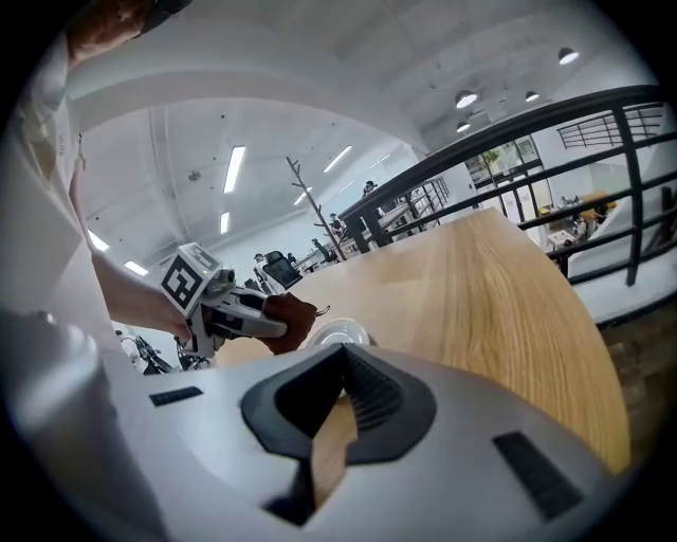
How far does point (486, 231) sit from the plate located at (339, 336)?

They're about 44.1 centimetres apart.

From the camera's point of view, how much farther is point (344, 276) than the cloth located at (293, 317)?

Depth difference is 42.0 centimetres.

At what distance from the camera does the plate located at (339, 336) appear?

It's about 28.6 centimetres away.

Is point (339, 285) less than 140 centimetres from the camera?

Yes

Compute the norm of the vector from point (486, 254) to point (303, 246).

~566.9 centimetres

